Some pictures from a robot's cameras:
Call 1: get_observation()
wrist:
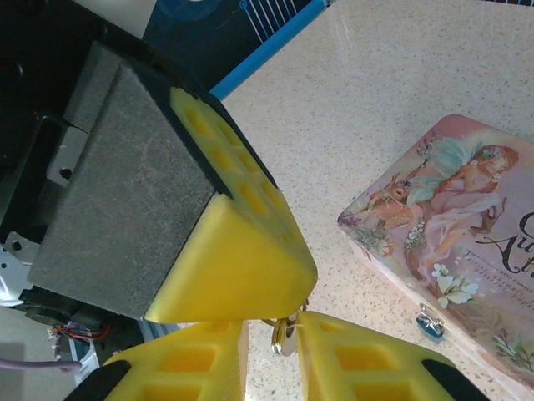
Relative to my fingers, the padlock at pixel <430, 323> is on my right.
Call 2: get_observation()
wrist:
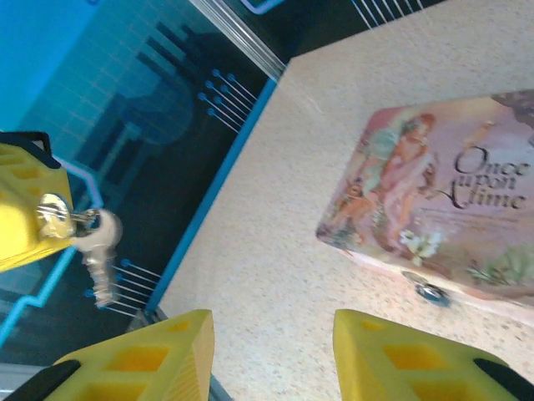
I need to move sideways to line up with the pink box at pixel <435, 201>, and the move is 145 mm right.
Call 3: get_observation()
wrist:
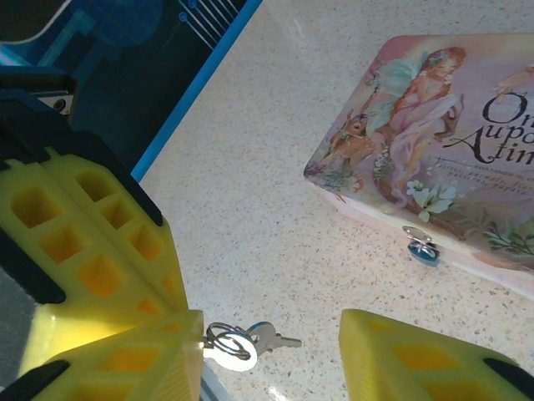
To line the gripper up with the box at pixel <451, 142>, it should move 139 mm right and 4 mm up.
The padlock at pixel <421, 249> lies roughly 210 mm from the fingertips.
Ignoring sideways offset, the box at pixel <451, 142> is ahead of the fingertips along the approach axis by 179 mm.
